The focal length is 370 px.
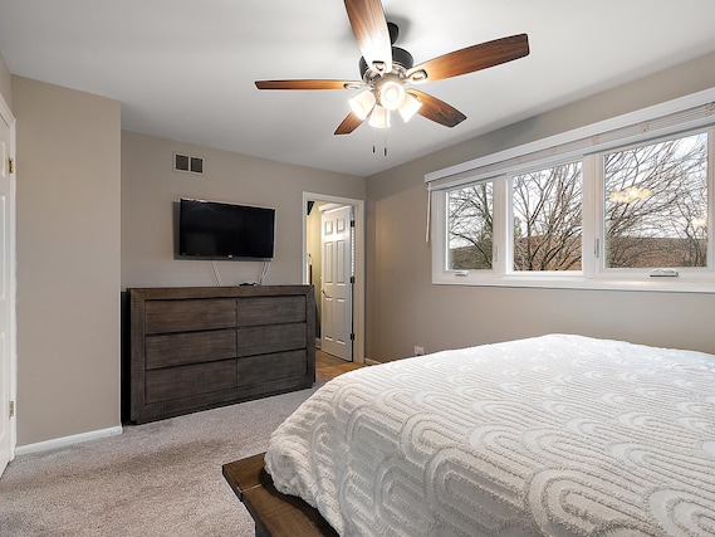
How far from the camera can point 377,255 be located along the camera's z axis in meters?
4.42

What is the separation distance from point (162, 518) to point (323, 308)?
12.2 feet

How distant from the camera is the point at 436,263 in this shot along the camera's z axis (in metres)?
3.65

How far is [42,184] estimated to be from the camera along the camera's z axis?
2.27 meters

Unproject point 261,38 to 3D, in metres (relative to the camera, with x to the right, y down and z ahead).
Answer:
(-0.50, -1.20, 1.90)

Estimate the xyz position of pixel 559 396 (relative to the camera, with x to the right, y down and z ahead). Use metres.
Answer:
(0.57, 0.36, 1.05)

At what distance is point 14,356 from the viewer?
2180mm

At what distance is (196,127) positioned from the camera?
3022 mm

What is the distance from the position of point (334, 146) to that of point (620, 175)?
2284 mm

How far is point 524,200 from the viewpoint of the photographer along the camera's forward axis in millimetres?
3054

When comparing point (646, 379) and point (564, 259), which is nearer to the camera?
point (646, 379)

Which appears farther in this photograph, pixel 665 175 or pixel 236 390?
pixel 236 390

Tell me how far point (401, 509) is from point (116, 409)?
2.50 meters

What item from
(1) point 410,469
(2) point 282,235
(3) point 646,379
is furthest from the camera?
(2) point 282,235

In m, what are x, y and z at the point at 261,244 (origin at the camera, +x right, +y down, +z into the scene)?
(-0.97, -0.24, 3.68)

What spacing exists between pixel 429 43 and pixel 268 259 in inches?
100

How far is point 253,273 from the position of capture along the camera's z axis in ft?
12.3

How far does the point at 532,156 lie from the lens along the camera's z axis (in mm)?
2832

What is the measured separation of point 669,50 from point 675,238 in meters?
1.04

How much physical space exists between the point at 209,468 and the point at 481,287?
2.46m

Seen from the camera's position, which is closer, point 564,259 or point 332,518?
point 332,518

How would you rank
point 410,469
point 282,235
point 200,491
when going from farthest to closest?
point 282,235 > point 200,491 > point 410,469

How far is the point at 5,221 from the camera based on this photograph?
205cm
